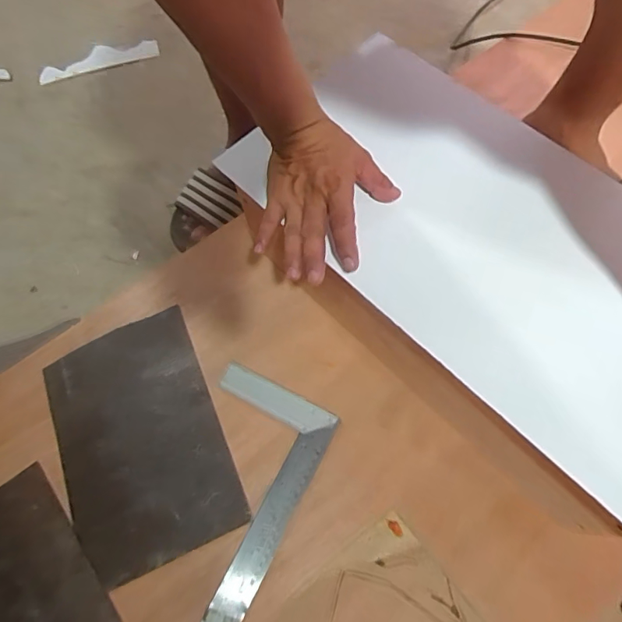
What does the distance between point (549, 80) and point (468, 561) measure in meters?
0.73

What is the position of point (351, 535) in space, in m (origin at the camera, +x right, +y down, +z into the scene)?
(0.047, 0.260, 0.555)

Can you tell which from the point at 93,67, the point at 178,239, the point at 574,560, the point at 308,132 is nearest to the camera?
the point at 308,132

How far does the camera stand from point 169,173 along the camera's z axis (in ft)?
2.93

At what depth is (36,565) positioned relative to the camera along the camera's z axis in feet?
1.83

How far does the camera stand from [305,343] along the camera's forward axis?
0.64 metres

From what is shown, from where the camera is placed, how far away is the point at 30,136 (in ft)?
3.18

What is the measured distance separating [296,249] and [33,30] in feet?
3.35

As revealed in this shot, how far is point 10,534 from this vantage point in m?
0.58

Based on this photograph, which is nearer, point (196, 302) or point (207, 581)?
point (207, 581)

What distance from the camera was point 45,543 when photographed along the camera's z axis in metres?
0.57

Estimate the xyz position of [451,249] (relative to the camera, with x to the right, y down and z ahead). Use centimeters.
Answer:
(14.4, -6.3, 49.1)

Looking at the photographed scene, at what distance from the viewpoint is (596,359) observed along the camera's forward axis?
43.3 cm

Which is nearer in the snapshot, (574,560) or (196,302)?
(574,560)

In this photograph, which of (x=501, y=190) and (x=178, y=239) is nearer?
(x=501, y=190)

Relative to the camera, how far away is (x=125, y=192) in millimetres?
882

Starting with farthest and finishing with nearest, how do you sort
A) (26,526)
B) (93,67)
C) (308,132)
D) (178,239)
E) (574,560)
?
(93,67)
(178,239)
(26,526)
(574,560)
(308,132)

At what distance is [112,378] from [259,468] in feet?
0.75

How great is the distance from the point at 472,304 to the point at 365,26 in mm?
783

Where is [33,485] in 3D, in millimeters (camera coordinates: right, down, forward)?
(-344, 217, 595)

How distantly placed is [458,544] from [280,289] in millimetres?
383

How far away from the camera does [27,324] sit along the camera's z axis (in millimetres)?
781

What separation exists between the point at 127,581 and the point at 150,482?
10.5cm
